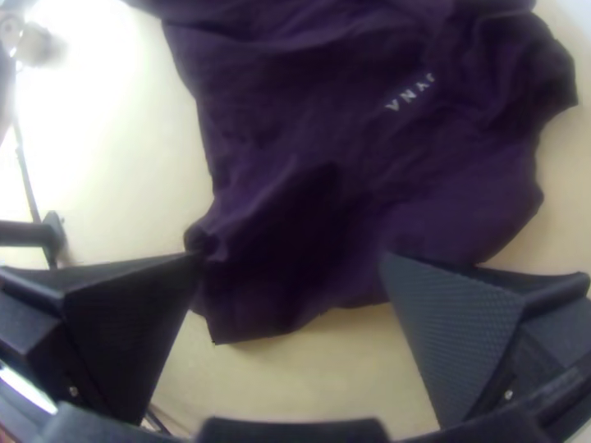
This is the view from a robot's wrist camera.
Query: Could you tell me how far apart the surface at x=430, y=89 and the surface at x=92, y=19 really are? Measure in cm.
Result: About 46.0 cm
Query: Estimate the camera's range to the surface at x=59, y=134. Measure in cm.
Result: About 24.5 cm
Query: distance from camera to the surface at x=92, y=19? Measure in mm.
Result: About 252 mm
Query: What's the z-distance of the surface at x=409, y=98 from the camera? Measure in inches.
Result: About 7.6 in
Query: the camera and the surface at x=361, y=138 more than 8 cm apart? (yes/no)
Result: Yes
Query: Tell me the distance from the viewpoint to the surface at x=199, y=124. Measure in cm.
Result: About 21.4 cm
